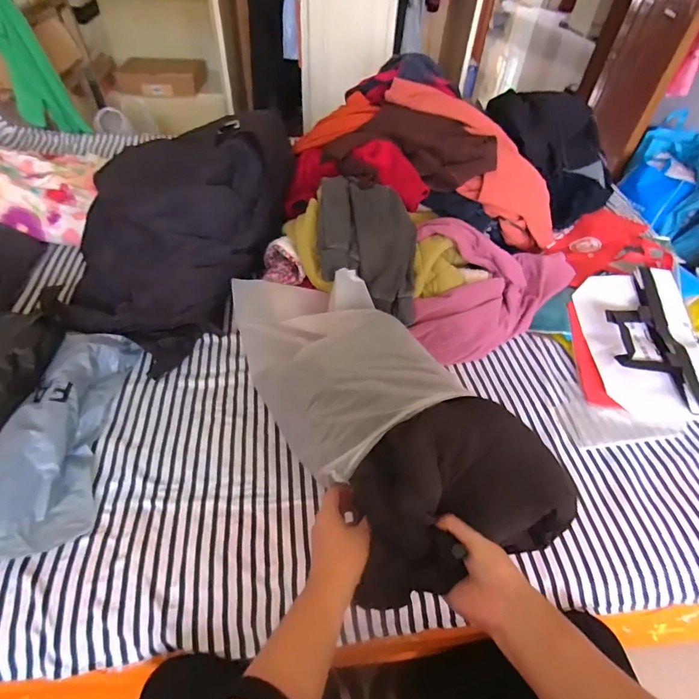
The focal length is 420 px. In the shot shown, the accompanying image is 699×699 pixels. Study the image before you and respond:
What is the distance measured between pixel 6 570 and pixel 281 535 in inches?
14.61

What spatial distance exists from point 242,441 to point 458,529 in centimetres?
41.4

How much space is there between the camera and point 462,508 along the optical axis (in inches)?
18.57

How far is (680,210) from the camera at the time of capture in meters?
1.764

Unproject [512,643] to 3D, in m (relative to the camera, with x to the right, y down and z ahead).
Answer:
(0.153, 0.278, 0.396)

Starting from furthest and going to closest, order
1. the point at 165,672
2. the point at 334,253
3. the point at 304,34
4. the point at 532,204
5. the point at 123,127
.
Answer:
1. the point at 304,34
2. the point at 123,127
3. the point at 532,204
4. the point at 334,253
5. the point at 165,672

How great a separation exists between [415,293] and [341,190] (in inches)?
10.44

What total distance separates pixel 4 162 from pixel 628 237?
160.6cm

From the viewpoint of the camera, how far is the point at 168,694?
50.4 centimetres

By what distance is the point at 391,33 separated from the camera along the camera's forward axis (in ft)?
5.683

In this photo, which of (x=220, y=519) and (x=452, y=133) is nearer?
(x=220, y=519)

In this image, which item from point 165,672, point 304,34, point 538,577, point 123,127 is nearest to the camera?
point 165,672

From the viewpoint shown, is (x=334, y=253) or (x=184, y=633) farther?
(x=334, y=253)

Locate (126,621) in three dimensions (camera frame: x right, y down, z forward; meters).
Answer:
(-0.292, 0.355, 0.549)

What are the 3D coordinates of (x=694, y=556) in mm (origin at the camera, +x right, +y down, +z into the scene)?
(519, 311, 632)

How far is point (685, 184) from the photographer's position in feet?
5.831

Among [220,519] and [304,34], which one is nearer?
[220,519]

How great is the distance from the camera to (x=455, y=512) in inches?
18.68

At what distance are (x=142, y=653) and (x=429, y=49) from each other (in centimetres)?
254.0

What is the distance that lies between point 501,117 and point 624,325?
590 millimetres

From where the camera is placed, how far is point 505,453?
1.547ft

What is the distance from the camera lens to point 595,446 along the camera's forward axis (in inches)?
29.49

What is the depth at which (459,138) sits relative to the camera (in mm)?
929
